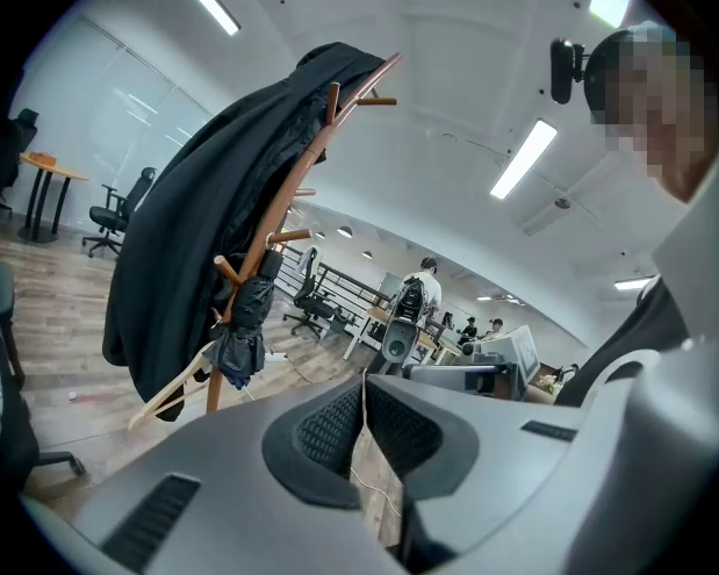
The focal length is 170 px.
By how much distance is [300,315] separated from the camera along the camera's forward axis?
2727 millimetres

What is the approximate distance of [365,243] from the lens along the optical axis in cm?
461.4

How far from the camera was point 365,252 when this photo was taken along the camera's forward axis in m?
4.608

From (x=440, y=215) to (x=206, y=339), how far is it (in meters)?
3.620

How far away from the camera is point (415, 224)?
3.177 meters

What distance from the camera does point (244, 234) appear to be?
30.7cm

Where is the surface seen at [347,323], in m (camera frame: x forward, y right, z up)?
(3.204, -0.216, -0.670)

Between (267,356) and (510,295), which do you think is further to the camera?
(510,295)

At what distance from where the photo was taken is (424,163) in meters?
2.790

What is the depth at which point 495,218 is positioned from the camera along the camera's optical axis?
2.732 metres

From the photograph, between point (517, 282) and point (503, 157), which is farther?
point (517, 282)

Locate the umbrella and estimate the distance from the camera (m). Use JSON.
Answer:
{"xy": [245, 331], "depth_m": 0.283}

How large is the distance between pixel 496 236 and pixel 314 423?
3889mm

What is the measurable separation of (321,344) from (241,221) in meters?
2.378

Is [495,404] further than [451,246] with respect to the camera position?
No

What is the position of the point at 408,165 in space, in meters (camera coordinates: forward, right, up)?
(2.967, 0.945, 2.386)

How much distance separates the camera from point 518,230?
260.7cm

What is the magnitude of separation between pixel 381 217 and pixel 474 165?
191.8cm
